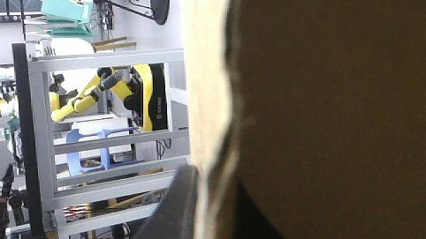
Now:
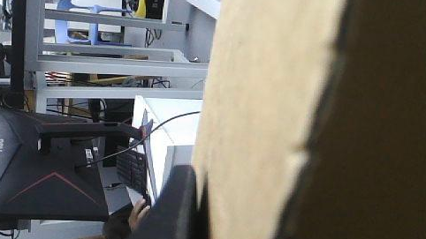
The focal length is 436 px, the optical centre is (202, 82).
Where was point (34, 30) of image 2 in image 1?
[46, 169]
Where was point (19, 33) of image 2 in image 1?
[32, 175]
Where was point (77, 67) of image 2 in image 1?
[94, 196]
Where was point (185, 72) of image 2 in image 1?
hidden
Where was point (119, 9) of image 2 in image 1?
[126, 128]
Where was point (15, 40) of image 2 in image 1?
[29, 182]
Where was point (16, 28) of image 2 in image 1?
[29, 171]
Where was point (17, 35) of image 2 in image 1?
[30, 178]
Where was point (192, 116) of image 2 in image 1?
hidden
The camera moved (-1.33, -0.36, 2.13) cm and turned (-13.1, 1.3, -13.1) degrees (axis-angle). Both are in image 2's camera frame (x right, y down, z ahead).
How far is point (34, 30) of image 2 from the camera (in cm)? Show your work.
In image 1: (46, 169)
Lens distortion: small
Without the rotation = (46, 169) rotated by (13.1, -1.3, 13.1) degrees = (32, 31)
Shift in x = 32 - 34 = -2 px, too small to triangulate
Estimated depth ≈ 177.0 cm
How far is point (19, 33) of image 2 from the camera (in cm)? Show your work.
In image 1: (32, 175)
Lens distortion: small
Without the rotation = (32, 175) rotated by (13.1, -1.3, 13.1) degrees = (17, 33)
Shift in x = 17 - 19 = -2 px, too small to triangulate
Estimated depth ≈ 165.1 cm
